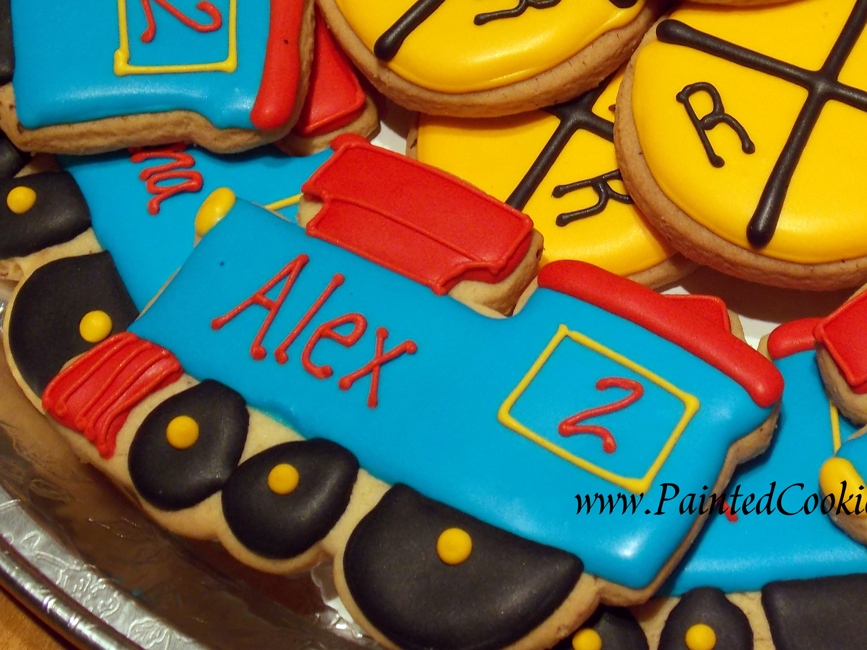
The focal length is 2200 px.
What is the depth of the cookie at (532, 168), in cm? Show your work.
Endpoints: (408, 135), (691, 267)
Physical size ≈ 6.4 cm
Size in pixels = √((691 − 408)² + (267 − 135)²) = 312 px
Depth = focal length × physical size ÷ size in pixels = 2200 × 6.4 ÷ 312 = 45.1 cm
